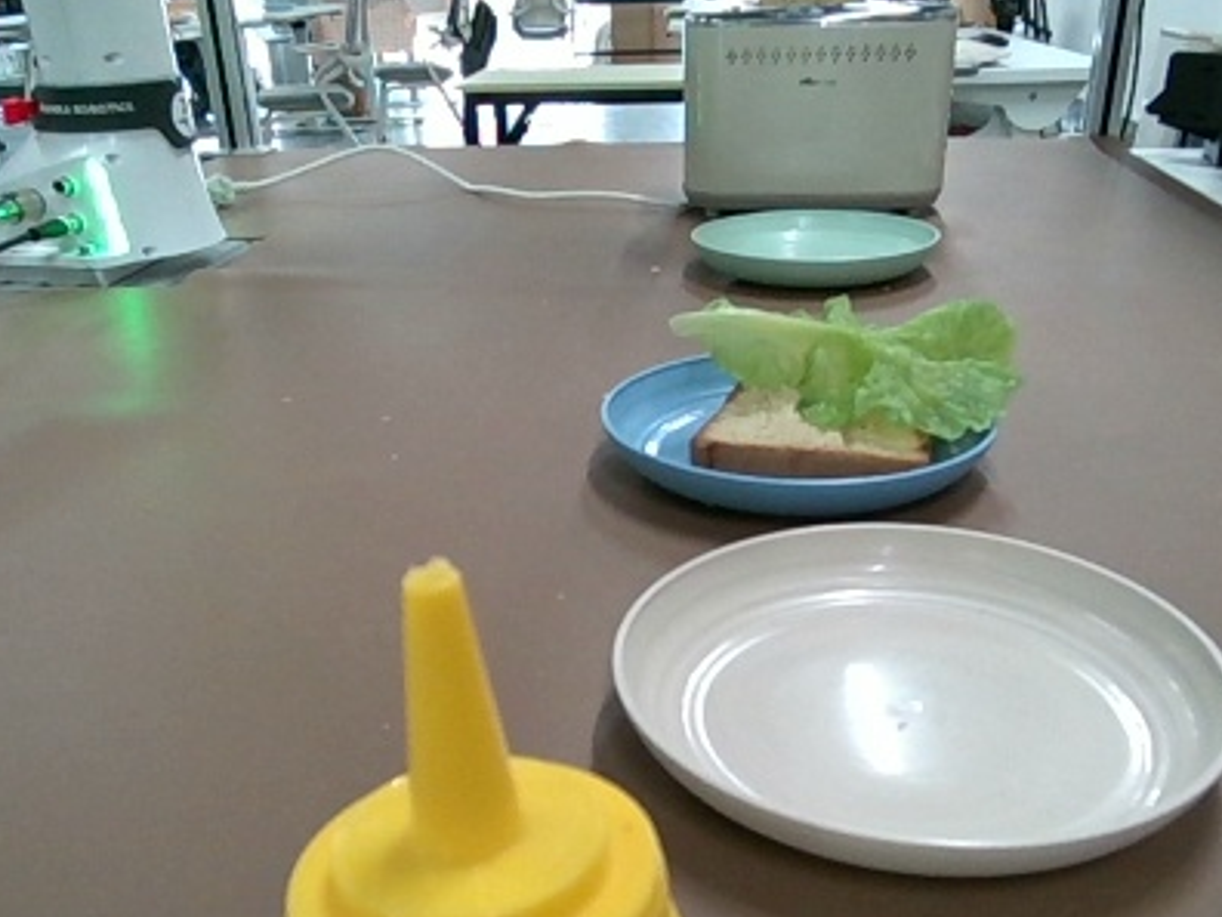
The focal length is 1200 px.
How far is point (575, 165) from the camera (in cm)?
147.0
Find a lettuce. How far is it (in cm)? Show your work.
Position in the image: (933, 375)
Endpoints: (719, 364), (1015, 371)
Size in the image = √((1015 - 719)² + (371 - 364)²) = 296 px
Real size ≈ 14.4 cm
Depth = focal length · real size / size in the image = 1200 · 14.4 / 296 = 58.4 cm
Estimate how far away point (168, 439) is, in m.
0.66
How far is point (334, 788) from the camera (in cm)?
38.0
